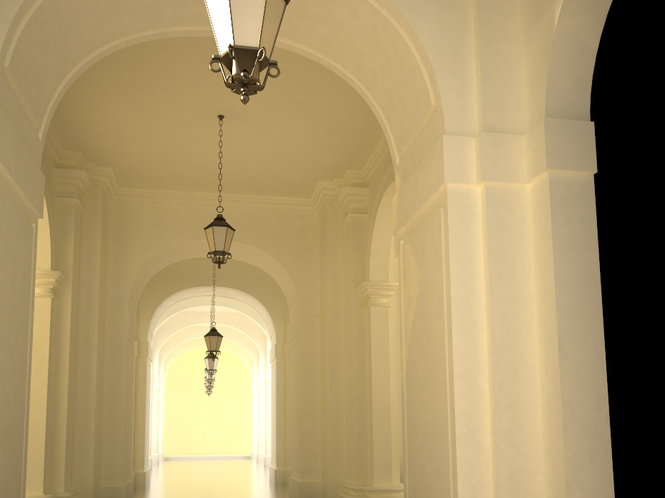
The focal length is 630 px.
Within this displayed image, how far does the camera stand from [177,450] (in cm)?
3688

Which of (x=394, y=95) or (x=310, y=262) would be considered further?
(x=310, y=262)

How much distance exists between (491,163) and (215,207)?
925 cm

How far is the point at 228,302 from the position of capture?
75.9ft

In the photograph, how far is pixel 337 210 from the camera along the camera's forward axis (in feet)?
43.9

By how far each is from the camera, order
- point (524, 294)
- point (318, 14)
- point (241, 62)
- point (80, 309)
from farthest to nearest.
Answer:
point (80, 309), point (318, 14), point (524, 294), point (241, 62)

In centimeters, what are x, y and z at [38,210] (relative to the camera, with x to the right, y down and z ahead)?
(-277, -36, 598)

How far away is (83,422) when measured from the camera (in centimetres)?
1118

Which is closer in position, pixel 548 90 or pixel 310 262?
pixel 548 90

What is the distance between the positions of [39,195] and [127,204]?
7671 millimetres

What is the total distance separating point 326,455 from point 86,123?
7.52m

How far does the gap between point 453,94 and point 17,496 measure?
517 centimetres

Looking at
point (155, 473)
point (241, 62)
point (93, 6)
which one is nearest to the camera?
point (241, 62)

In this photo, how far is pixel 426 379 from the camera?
5.64 m

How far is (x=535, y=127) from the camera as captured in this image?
5445 millimetres

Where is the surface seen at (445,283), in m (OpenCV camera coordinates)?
(0.97, 0.30, 5.41)

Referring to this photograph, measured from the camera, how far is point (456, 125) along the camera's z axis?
18.6 feet

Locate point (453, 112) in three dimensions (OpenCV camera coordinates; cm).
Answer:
(105, -116, 570)

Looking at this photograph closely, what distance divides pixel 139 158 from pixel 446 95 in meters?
7.86

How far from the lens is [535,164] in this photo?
5385mm

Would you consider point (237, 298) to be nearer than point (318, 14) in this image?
No

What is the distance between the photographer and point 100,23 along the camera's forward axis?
6254 mm

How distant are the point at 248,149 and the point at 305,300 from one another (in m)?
3.60
